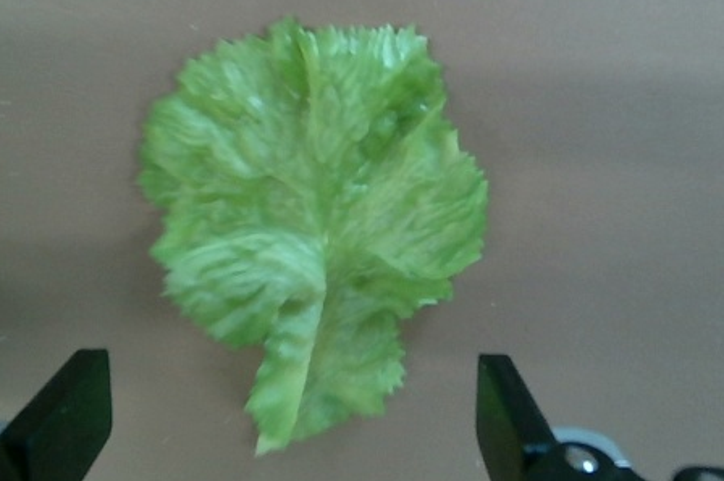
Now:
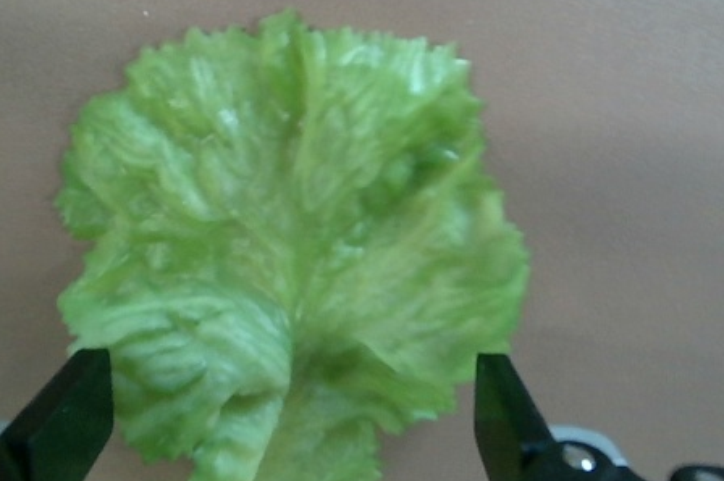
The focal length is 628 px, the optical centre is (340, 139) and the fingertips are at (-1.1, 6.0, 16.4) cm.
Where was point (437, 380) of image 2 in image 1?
[433, 275]
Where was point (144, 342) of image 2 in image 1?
[220, 269]
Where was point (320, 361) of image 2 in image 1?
[346, 272]
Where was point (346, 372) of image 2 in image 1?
[366, 277]
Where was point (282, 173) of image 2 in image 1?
[299, 137]
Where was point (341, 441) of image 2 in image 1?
[370, 329]
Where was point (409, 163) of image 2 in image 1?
[393, 118]
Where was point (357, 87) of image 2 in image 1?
[344, 70]
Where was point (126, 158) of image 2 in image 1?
[187, 141]
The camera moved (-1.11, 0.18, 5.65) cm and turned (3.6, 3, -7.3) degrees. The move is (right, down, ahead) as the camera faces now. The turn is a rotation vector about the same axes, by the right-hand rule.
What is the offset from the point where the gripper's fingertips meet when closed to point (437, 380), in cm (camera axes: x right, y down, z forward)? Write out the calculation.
Match in image 1: (433, 275)
Lens distortion: small
With the camera's turn undone = (433, 275) rotated by (-3.6, -3, 7.3) degrees = (380, 325)
Parallax in x = 380 - 437 = -57 px
Pixels from centre = 380 - 340 = 40 px
Depth = (focal length * move right - pixels from centre * move ahead) / parallax = (628 * (-1.11) - 40 * 5.65) / (-57) = (-697.08 - 226) / (-57) = -923.08 / (-57) = 16.2 cm
Right of the camera = (x - centre x) * depth / focal length = (437 - 340) * 16.2 / 628 = 2.5 cm
Down from the camera = (y - centre y) * depth / focal length = (380 - 139) * 16.2 / 628 = 6.2 cm
From the fingertips = (right, down, depth) - fingertips = (2.5, 6.2, 16.2) - (-1.1, 6.0, 16.4) = (3.6, 0.2, -0.2) cm
Is that point where the fingertips would close? maybe
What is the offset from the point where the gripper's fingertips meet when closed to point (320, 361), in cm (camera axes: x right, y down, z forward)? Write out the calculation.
Match in image 1: (346, 272)
Lens distortion: small
With the camera's turn undone = (346, 272) rotated by (-3.6, -3, 7.3) degrees = (293, 312)
Parallax in y = 312 - 361 = -49 px
Pixels from centre = 312 - 139 = 173 px
Depth = (focal length * move down - pixels from centre * move ahead) / parallax = (628 * 0.18 - 173 * 5.65) / (-49) = (113.04 - 977.45) / (-49) = -864.41 / (-49) = 17.6 cm
Right of the camera = (x - centre x) * depth / focal length = (320 - 340) * 17.6 / 628 = -0.6 cm
Down from the camera = (y - centre y) * depth / focal length = (361 - 139) * 17.6 / 628 = 6.2 cm
From the fingertips = (right, down, depth) - fingertips = (-0.6, 6.2, 17.6) - (-1.1, 6.0, 16.4) = (0.5, 0.2, 1.2) cm
Is that point where the fingertips would close? maybe
